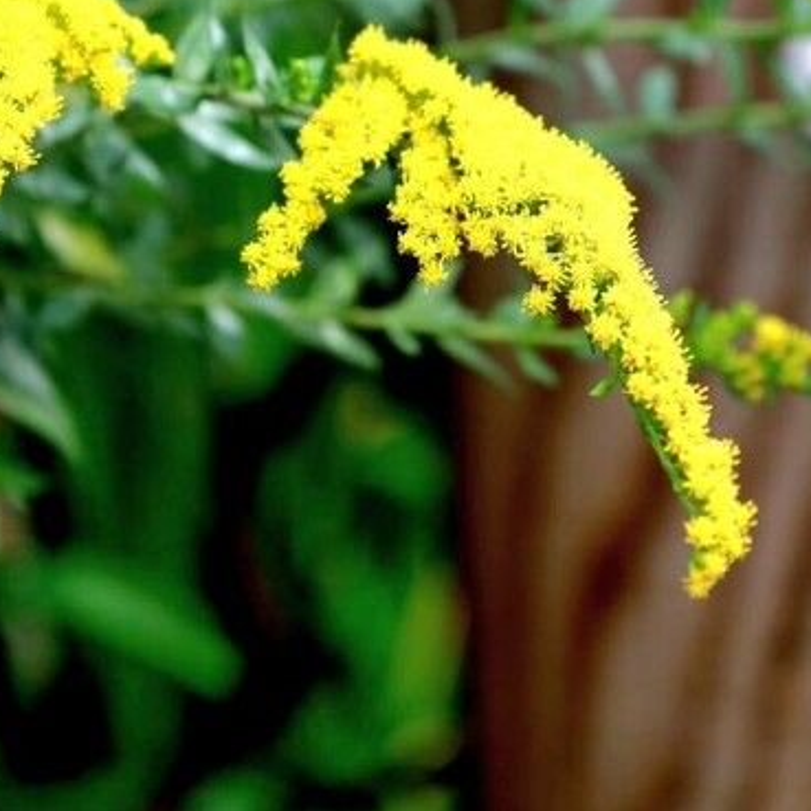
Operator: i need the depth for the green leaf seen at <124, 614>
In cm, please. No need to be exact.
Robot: 87 cm
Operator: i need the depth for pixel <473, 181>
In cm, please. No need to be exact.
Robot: 46 cm
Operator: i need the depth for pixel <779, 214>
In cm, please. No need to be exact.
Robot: 79 cm
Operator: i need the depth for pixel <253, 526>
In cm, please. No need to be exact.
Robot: 95 cm
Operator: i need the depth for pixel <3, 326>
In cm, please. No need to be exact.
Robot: 57 cm
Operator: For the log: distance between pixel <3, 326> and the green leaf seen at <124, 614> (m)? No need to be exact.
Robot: 0.31 m
